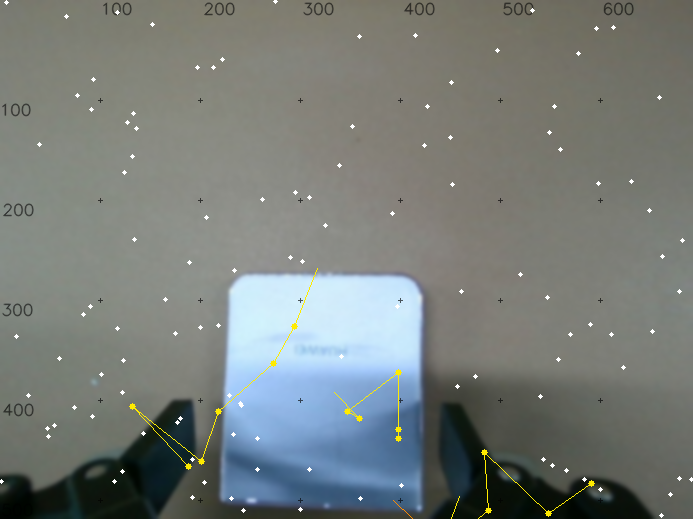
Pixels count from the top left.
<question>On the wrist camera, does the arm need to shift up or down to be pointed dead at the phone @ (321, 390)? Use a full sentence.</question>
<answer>For the fingers to point right at the phone @ (321, 390), the wrist-cam view says move up.</answer>
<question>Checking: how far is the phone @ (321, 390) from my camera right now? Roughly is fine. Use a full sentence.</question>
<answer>The z-distance from the camera to the phone @ (321, 390) is 16 centimeters.</answer>
